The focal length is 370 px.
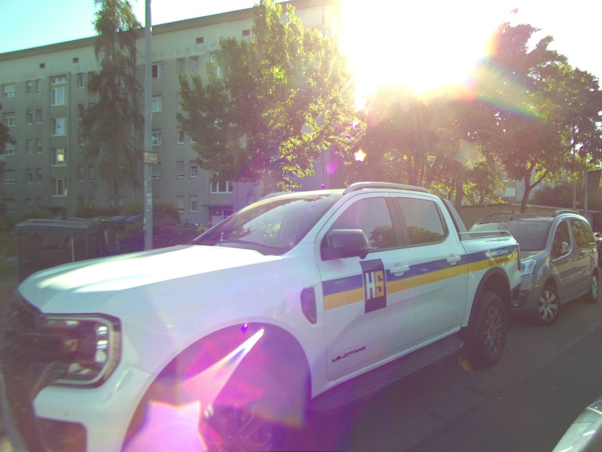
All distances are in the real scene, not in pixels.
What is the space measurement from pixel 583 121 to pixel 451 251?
69.3 feet

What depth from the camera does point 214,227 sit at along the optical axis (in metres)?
3.51

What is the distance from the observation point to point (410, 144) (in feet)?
73.3

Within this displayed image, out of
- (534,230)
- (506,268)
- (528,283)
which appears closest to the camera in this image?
(506,268)

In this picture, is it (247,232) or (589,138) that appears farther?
(589,138)

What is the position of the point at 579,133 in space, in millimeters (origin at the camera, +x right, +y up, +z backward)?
(14973, 4757, -20136)

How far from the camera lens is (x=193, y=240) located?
344 cm

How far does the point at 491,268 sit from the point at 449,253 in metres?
0.80

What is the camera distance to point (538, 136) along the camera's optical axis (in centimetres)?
1439

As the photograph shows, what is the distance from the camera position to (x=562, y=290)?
19.5ft

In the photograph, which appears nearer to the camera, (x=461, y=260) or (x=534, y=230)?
(x=461, y=260)

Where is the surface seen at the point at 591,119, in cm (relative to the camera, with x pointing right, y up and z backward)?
(1422, 499, -1835)

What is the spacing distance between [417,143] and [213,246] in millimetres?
18701

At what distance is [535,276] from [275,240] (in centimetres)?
459

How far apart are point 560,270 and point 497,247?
2.60 metres

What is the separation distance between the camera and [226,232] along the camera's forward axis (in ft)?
10.2

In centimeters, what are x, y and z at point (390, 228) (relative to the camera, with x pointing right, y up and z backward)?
(77, -2, -323)

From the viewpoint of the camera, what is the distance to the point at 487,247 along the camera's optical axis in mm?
3974

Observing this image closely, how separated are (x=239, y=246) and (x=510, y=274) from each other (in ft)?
11.3

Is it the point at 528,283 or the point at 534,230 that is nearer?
the point at 528,283

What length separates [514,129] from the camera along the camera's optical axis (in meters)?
15.9

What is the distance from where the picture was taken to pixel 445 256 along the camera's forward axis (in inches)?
133

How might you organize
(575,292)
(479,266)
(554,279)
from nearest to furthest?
(479,266), (554,279), (575,292)
